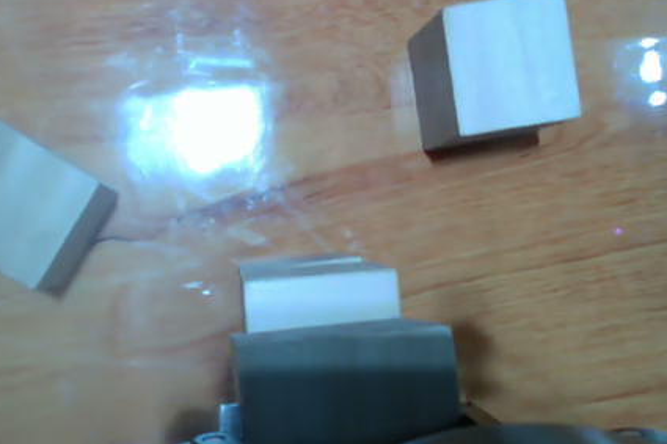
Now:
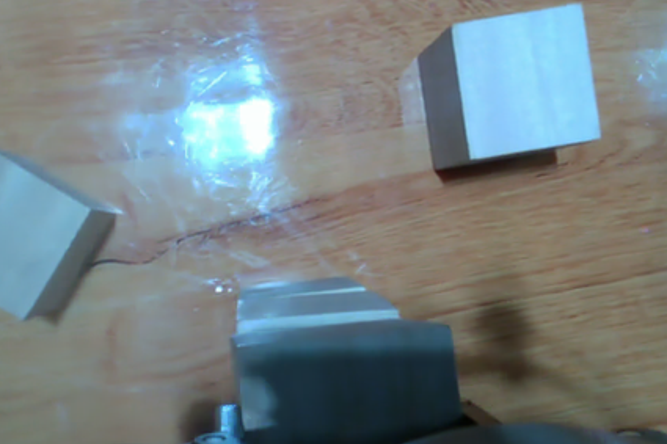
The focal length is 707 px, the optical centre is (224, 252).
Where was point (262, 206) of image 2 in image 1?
[260, 185]
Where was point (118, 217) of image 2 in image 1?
[120, 195]
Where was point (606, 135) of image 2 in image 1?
[585, 117]
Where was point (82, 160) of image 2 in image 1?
[86, 140]
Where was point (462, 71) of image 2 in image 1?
[452, 52]
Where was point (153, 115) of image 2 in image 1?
[154, 96]
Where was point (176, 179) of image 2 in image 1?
[177, 159]
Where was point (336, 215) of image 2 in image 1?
[331, 194]
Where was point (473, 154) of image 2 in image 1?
[462, 130]
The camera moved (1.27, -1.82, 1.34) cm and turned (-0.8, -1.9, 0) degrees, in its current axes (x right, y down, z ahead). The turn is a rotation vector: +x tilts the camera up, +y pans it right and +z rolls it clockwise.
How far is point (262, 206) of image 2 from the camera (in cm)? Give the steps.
Same point in image 1: (260, 185)
Lens distortion: small
Without the rotation = (260, 185) rotated by (0.8, 1.9, 0) degrees = (284, 175)
Disparity in y = 175 − 206 = -31 px
Pixels from centre = 175 − 252 = -77 px
Depth = (focal length × move down − pixels from centre × move ahead) / disparity = (707 × (-1.82) − (-77) × 1.34) / (-31) = (-1286.74 − (-103.18)) / (-31) = -1183.56 / (-31) = 38.2 cm
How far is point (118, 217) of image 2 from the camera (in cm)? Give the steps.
Same point in image 1: (120, 195)
Lens distortion: small
Without the rotation = (120, 195) rotated by (0.8, 1.9, 0) degrees = (144, 185)
Disparity in y = 185 − 217 = -32 px
Pixels from centre = 185 − 252 = -67 px
Depth = (focal length × move down − pixels from centre × move ahead) / disparity = (707 × (-1.82) − (-67) × 1.34) / (-32) = (-1286.74 − (-89.78)) / (-32) = -1196.96 / (-32) = 37.4 cm
